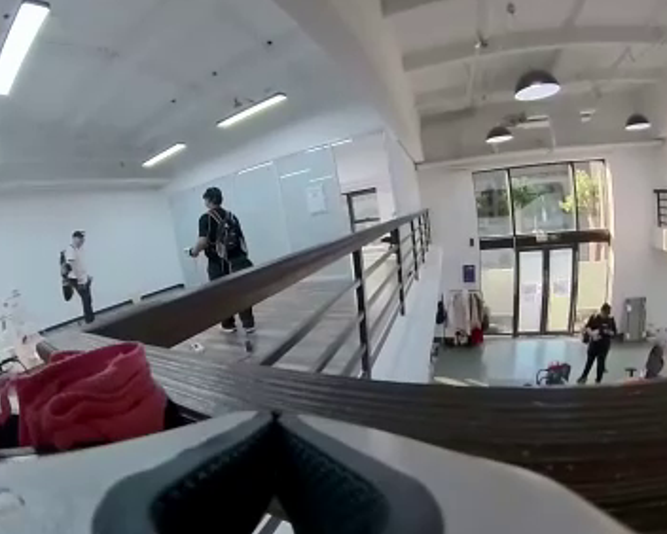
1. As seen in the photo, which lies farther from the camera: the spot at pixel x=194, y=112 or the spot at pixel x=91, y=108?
the spot at pixel x=194, y=112
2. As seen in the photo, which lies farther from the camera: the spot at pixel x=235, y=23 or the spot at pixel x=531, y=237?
the spot at pixel x=531, y=237
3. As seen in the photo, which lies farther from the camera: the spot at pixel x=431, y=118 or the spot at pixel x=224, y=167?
the spot at pixel x=431, y=118
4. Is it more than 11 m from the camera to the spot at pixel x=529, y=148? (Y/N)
N
